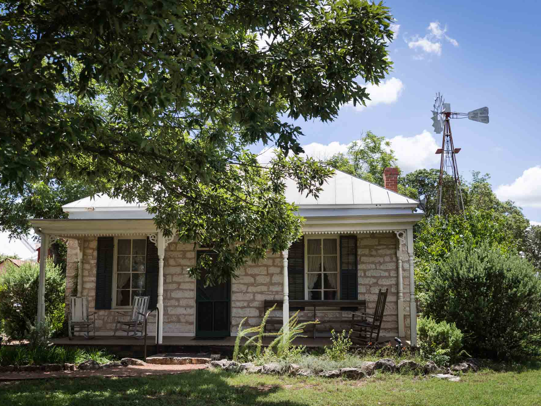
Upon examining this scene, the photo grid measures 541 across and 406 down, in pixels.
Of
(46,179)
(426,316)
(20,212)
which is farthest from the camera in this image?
(20,212)

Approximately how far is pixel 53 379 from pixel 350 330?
5.73 meters

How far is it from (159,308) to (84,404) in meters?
3.95

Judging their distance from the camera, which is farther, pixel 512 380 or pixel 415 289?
pixel 415 289

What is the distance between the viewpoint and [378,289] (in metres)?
11.7

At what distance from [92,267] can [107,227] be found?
185 cm

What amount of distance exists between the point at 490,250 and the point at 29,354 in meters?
9.26

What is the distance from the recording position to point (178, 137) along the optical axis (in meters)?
6.39

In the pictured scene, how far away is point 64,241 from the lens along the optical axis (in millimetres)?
20344

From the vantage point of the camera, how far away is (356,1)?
5.14 meters

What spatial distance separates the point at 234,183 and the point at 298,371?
3.36m

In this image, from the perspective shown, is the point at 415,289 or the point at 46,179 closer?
the point at 46,179

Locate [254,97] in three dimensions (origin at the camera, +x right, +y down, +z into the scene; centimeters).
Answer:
(-17, -108, 519)

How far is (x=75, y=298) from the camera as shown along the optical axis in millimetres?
11264

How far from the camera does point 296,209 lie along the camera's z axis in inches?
328

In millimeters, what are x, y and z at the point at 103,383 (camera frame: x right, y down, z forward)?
(-2587, 2779, 7793)

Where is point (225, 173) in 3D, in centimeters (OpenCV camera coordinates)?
(-66, -43, 740)

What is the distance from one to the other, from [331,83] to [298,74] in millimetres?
348

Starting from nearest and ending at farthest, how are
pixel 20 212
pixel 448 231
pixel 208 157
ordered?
pixel 208 157, pixel 448 231, pixel 20 212

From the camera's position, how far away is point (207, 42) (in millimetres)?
4519

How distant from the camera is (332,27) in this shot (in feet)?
17.5

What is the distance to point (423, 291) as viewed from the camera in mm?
13664

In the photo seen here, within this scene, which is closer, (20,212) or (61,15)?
(61,15)
